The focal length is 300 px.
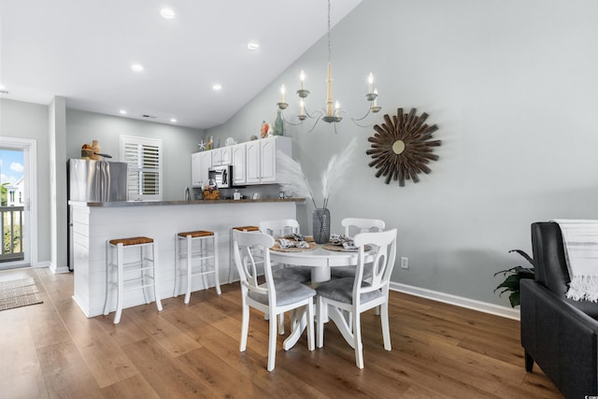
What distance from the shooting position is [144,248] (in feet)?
10.8

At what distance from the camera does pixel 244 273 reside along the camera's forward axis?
7.28 feet

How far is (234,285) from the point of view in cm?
391

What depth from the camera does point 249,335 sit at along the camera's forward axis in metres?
2.50

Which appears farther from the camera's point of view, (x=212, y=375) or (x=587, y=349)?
(x=212, y=375)

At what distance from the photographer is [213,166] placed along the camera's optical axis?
5.98 meters

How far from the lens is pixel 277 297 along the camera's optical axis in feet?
6.78

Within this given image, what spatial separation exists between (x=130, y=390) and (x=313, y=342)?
1.21 meters

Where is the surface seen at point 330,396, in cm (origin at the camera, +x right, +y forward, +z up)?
(18, 175, -114)

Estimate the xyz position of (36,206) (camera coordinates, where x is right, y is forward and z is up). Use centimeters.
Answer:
(-416, 481, -10)

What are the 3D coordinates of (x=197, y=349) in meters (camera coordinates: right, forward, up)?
(-0.76, 2.29, -1.13)

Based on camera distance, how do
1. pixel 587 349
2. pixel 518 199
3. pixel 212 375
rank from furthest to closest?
pixel 518 199 > pixel 212 375 > pixel 587 349

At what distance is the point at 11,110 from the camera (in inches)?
182

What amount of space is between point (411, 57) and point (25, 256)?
6.44 meters

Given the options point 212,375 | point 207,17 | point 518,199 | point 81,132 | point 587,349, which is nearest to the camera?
point 587,349

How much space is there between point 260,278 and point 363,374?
2.27m

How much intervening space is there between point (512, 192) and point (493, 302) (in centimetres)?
108

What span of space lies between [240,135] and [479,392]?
5204 mm

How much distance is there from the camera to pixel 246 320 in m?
2.23

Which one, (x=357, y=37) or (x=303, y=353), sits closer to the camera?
(x=303, y=353)

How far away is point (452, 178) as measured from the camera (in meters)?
3.20

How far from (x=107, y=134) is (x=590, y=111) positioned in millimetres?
6653
